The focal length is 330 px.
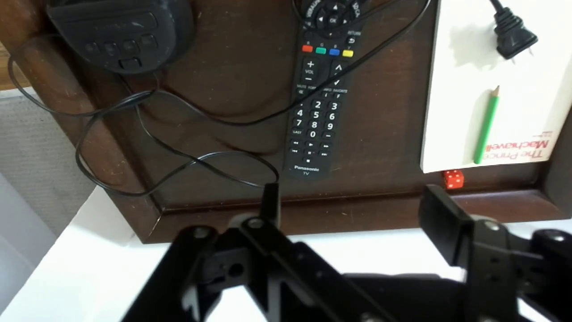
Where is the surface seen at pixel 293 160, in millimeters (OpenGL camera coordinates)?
(5, 2, -330)

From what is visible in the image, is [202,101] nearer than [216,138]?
Yes

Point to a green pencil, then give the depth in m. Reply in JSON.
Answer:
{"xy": [486, 125], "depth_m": 0.312}

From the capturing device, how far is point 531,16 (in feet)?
0.84

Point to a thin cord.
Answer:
(244,123)

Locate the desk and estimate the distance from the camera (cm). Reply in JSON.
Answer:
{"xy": [380, 133], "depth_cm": 33.5}

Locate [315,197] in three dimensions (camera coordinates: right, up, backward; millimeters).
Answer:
(33, -42, -398)

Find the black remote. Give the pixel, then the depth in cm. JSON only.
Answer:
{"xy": [314, 114], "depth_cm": 29.2}

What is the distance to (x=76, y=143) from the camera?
1.063ft

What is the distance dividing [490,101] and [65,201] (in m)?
1.64

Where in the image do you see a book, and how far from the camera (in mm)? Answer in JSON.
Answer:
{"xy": [465, 108], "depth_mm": 307}

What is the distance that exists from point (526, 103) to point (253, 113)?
254 mm

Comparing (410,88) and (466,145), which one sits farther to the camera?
(466,145)

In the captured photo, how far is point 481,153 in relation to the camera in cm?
32.9

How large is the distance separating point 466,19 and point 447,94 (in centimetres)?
6.6

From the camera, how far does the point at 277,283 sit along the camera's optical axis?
97 millimetres

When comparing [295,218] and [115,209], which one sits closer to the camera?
[295,218]

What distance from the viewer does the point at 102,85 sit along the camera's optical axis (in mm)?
316

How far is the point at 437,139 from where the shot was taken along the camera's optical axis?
0.33 m

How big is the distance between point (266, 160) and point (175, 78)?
126 mm

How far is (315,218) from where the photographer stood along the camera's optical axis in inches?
15.54

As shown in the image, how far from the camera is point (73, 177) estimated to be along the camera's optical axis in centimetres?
134.3
